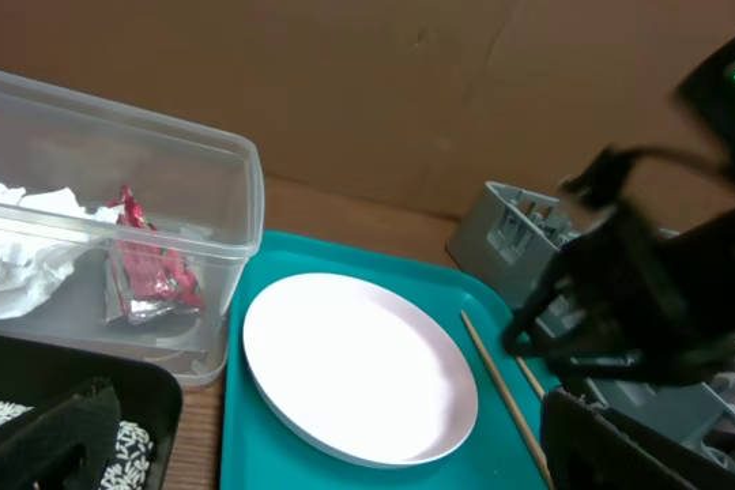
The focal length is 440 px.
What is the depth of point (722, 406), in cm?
29.8
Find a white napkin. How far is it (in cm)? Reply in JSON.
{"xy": [2, 264], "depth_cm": 24.4}
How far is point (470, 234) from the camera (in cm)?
57.7
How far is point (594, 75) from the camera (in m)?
0.620
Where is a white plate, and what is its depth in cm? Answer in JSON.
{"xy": [360, 366], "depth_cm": 34.9}
